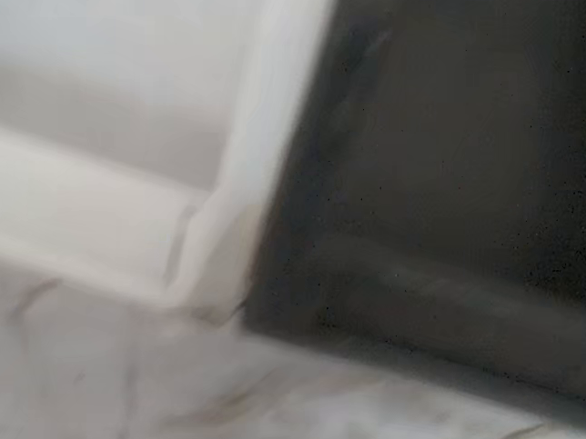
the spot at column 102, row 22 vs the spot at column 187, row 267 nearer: The spot at column 187, row 267.
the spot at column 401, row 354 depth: 0.14 m.
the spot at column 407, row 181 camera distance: 0.18 m.
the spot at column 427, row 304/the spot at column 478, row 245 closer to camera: The spot at column 427, row 304.
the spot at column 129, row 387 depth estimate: 0.16 m.
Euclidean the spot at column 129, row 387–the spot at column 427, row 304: 0.08 m.
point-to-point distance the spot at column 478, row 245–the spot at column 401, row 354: 0.06 m.
